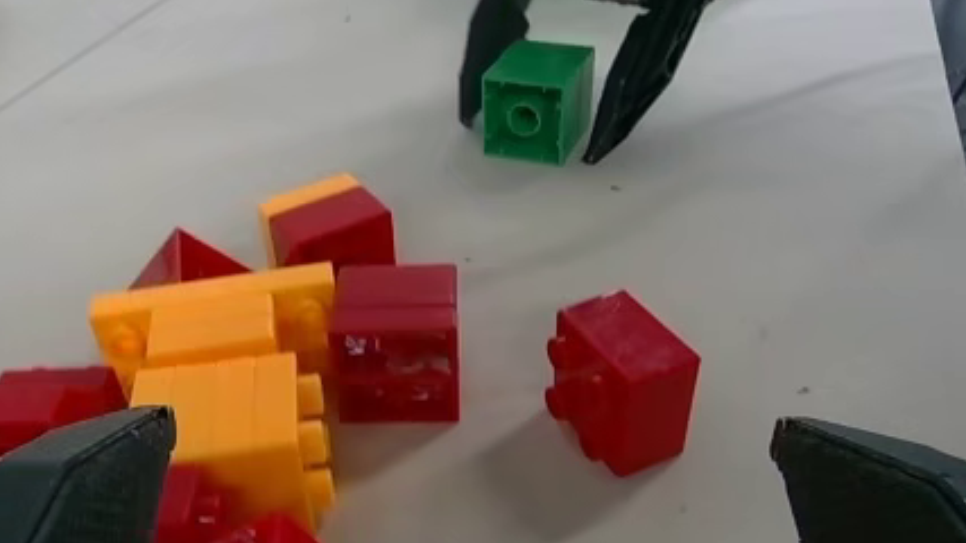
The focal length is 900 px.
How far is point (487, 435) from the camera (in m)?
0.23
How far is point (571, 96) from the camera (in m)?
0.32
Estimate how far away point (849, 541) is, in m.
0.09
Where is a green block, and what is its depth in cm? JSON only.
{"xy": [539, 80], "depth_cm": 31.8}
